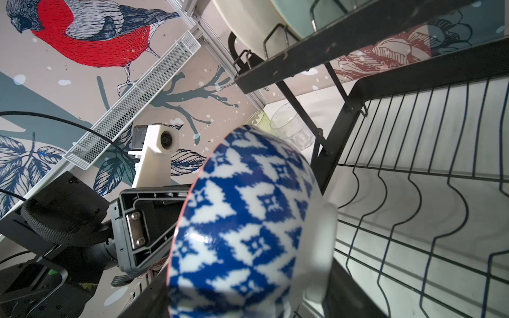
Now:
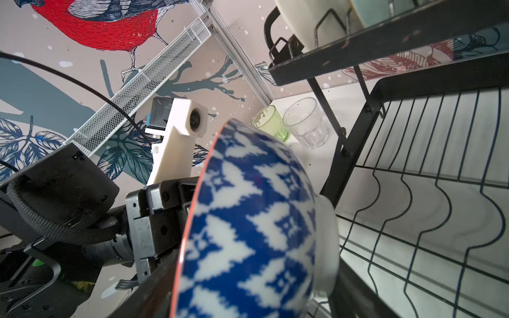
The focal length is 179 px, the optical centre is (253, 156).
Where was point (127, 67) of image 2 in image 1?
[123, 81]
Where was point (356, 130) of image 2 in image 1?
[336, 130]
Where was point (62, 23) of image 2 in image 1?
[60, 44]
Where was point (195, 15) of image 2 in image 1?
[186, 29]
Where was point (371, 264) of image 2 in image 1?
[348, 258]
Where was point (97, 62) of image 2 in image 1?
[94, 79]
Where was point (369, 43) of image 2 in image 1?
[302, 55]
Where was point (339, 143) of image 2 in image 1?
[316, 143]
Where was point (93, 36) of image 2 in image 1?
[90, 54]
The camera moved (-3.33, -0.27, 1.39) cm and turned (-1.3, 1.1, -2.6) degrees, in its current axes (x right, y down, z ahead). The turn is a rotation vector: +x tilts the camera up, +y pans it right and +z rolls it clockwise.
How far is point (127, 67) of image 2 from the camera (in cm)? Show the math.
Match in image 1: (123, 81)
Lens distortion: small, but non-square pixels can throw off triangulation
Estimated depth ≈ 51.3 cm
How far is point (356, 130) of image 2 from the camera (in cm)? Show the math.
Match in image 1: (336, 130)
Lens distortion: small
With the camera's turn undone = (336, 130) rotated by (1.3, -1.1, 2.6) degrees = (333, 130)
Disparity in x = 333 - 356 = -23 px
Pixels from centre = 333 - 253 = 80 px
Depth = (focal length · move right - pixels from centre · move ahead) / disparity = (179 · (-3.33) - 80 · 1.39) / (-23) = (-596.07 - 111.2) / (-23) = -707.27 / (-23) = 30.8 cm
